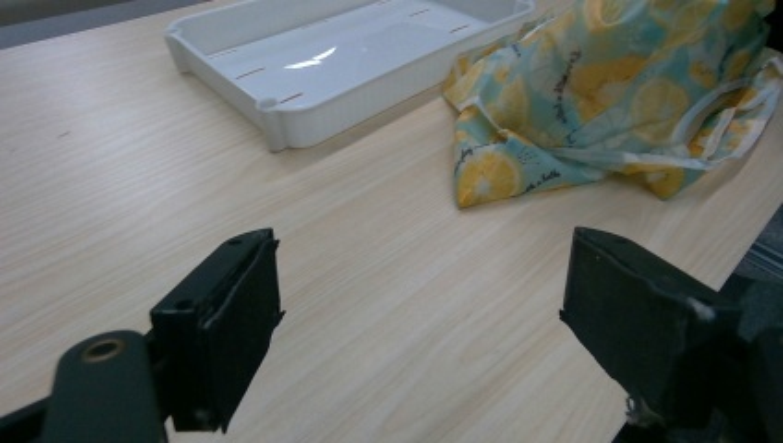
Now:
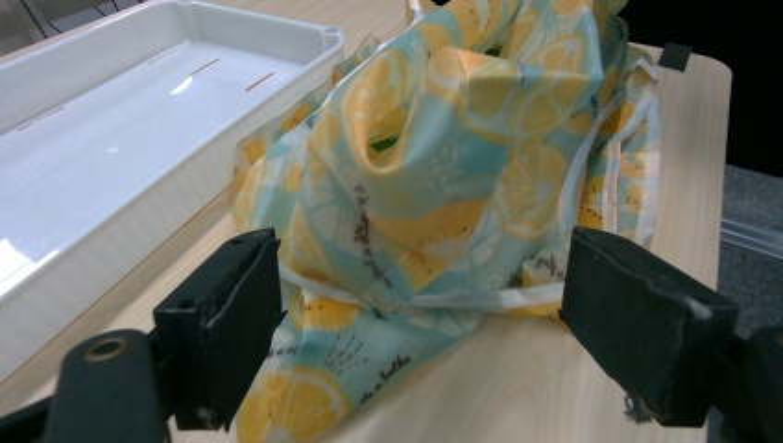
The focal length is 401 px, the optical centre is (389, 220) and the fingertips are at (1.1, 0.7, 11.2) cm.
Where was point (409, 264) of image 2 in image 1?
[583, 107]
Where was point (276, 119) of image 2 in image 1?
[481, 47]
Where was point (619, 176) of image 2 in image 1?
[726, 129]
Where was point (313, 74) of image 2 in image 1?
[504, 26]
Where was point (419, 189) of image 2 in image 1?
[618, 41]
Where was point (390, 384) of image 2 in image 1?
[545, 186]
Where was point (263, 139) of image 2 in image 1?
[468, 59]
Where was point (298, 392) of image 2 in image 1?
[500, 164]
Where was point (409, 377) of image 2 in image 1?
[555, 188]
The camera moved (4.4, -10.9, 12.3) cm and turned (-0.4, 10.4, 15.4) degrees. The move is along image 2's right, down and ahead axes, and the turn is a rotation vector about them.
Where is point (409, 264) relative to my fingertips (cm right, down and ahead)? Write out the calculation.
Match in image 1: (583, 107)
Lens distortion: small
Corrected for the turn = (583, 107) rotated by (0.4, -10.4, -15.4) degrees = (467, 75)
Disparity in y = 75 - 264 = -189 px
Pixels from centre = 75 - 220 = -145 px
Depth = (focal length * move down - pixels from centre * move ahead) / disparity = (401 * (-10.9) - (-145) * 12.3) / (-189) = (-4370.9 - (-1783.5)) / (-189) = -2587.4 / (-189) = 13.7 cm
Right of the camera = (x - centre x) * depth / focal length = (409 - 389) * 13.7 / 401 = 0.7 cm
Down from the camera = (y - centre y) * depth / focal length = (264 - 220) * 13.7 / 401 = 1.5 cm
Offset = (right, down, depth) - fingertips = (0.7, 1.5, 13.7) - (1.1, 0.7, 11.2) = (-0.4, 0.8, 2.5) cm
Is that point where the fingertips would close? no
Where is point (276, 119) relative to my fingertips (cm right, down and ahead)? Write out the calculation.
Match in image 1: (481, 47)
Lens distortion: small
Corrected for the turn = (481, 47) rotated by (0.4, -10.4, -15.4) degrees = (359, 38)
Disparity in x = 359 - 276 = 83 px
Pixels from centre = 359 - 389 = -30 px
Depth = (focal length * move right - pixels from centre * move ahead) / disparity = (401 * 4.4 - (-30) * 12.3) / 83 = (1764.4 - (-369)) / 83 = 2133.4 / 83 = 25.7 cm
Right of the camera = (x - centre x) * depth / focal length = (276 - 389) * 25.7 / 401 = -7.2 cm
Down from the camera = (y - centre y) * depth / focal length = (119 - 220) * 25.7 / 401 = -6.5 cm
Offset = (right, down, depth) - fingertips = (-7.2, -6.5, 25.7) - (1.1, 0.7, 11.2) = (-8.3, -7.2, 14.5) cm
Is that point where the fingertips would close? no
